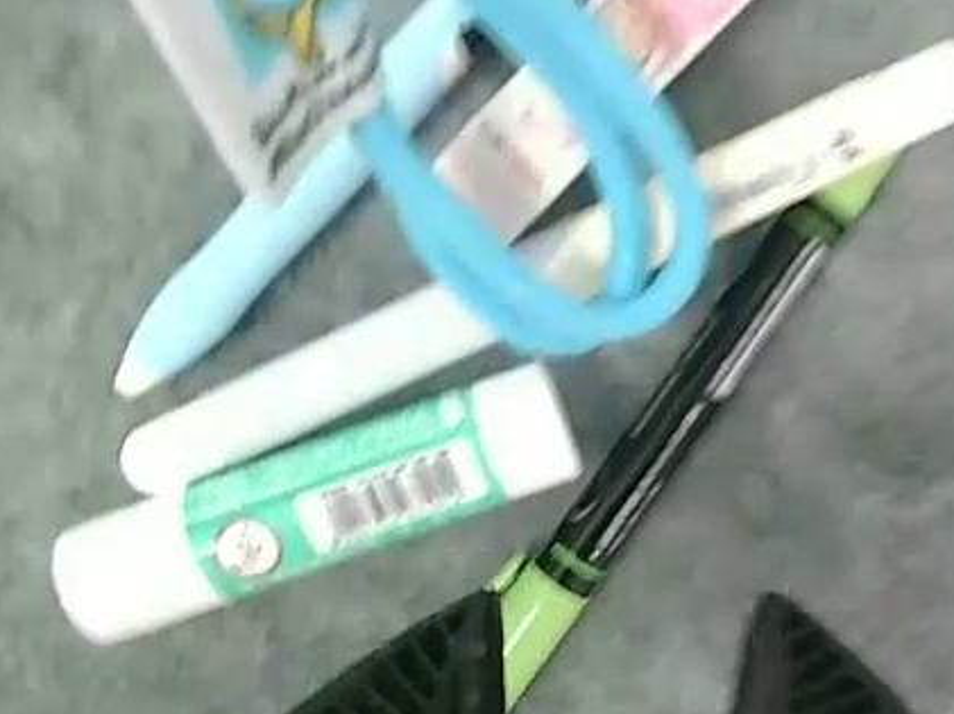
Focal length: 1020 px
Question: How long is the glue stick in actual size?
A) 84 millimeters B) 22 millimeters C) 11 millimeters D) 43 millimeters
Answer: A) 84 millimeters

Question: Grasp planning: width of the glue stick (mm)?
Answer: 20 millimeters

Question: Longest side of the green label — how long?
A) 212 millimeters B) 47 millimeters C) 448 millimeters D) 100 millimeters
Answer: B) 47 millimeters

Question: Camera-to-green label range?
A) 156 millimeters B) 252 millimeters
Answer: A) 156 millimeters

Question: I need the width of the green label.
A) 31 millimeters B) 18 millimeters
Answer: B) 18 millimeters

